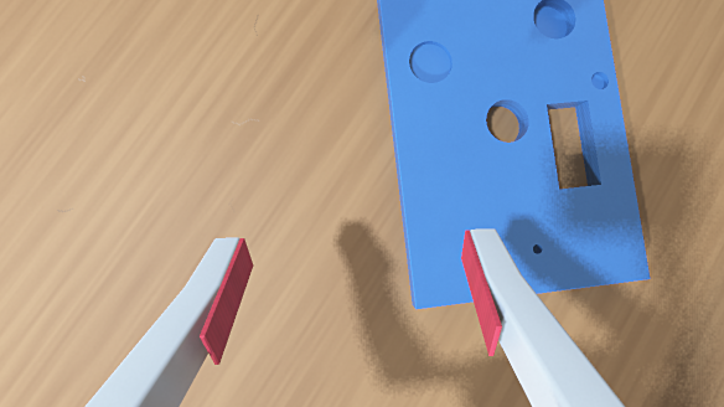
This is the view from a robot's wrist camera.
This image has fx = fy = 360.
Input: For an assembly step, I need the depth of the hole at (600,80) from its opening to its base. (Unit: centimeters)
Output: 0.4
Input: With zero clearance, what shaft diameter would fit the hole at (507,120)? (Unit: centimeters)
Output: 2.4
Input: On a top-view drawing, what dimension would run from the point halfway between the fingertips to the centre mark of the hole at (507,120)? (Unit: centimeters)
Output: 10.4
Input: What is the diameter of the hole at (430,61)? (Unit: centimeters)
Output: 2.4
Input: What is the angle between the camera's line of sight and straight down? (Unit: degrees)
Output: 4
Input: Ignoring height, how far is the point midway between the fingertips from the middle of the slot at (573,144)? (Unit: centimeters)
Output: 13.0
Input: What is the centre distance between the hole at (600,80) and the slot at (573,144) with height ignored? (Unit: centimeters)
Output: 4.0
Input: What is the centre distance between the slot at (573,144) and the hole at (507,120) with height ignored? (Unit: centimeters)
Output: 3.9
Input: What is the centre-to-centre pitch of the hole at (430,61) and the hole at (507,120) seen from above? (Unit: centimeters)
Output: 5.2
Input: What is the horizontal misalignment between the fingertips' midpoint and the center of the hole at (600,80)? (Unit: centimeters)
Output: 16.2
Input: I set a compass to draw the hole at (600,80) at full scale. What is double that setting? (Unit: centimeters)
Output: 1.0
